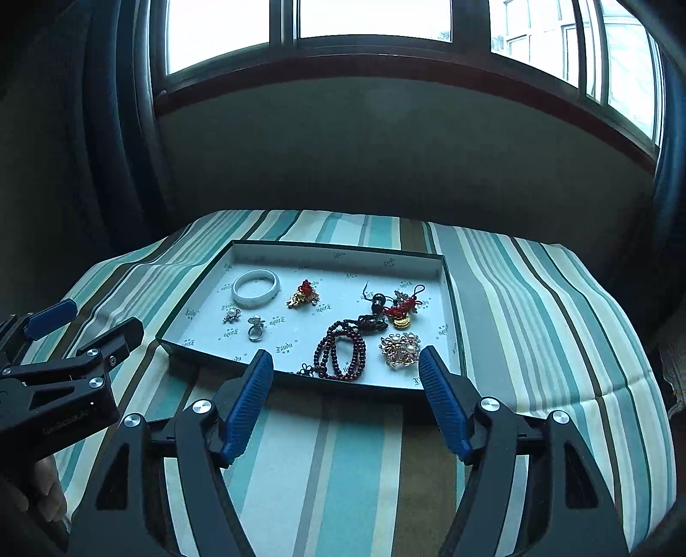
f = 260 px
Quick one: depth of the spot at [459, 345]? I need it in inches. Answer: About 9.4 in from the camera.
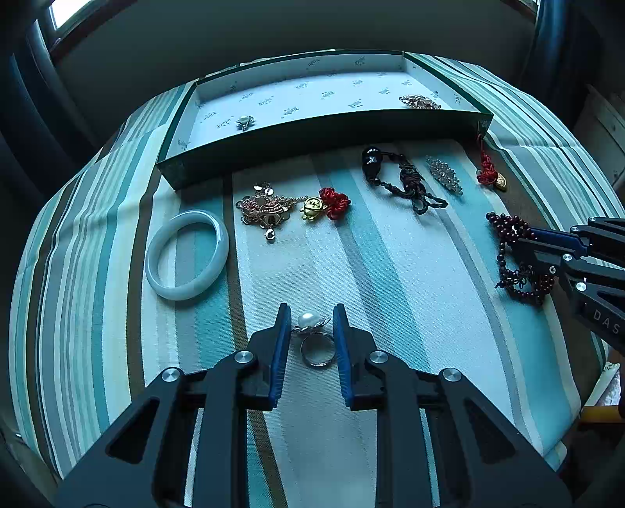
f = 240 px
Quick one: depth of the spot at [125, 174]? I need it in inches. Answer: About 8.6 in from the camera.
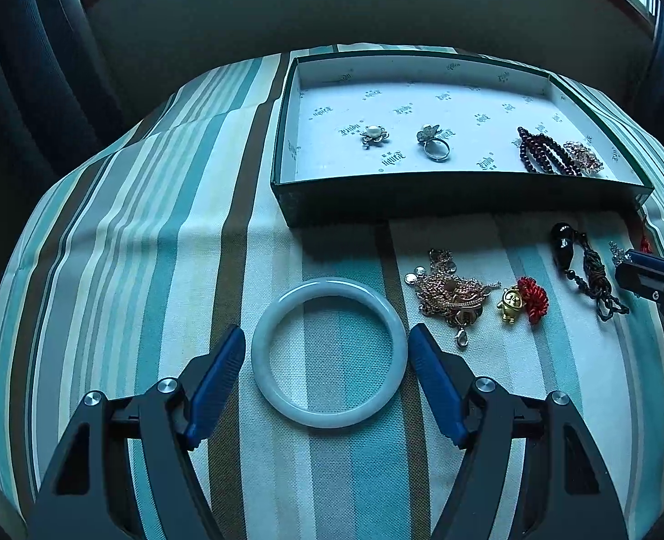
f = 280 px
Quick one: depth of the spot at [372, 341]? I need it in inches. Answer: About 4.9 in from the camera.
